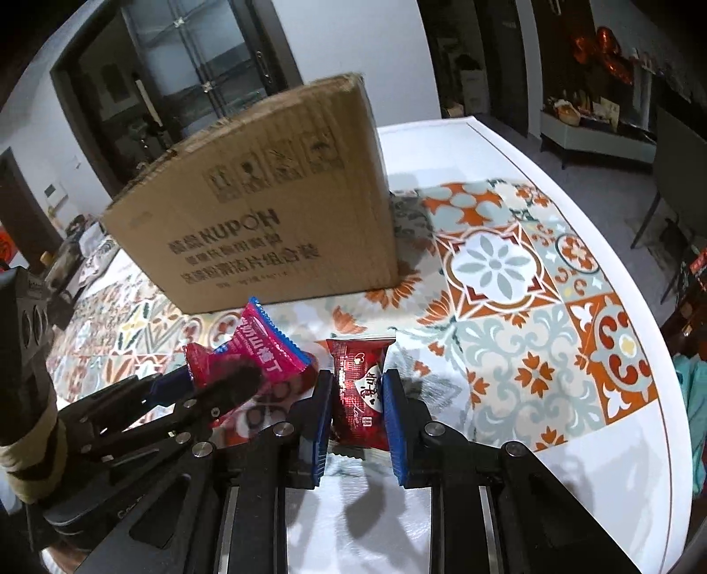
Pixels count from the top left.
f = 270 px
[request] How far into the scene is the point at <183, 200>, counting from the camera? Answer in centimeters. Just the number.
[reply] 14.0
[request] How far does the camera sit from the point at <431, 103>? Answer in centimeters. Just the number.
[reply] 98.3
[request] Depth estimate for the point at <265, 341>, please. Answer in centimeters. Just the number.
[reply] 15.0
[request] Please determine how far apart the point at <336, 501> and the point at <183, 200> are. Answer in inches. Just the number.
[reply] 8.2
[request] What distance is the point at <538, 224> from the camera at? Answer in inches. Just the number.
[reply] 8.5
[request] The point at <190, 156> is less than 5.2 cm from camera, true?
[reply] no
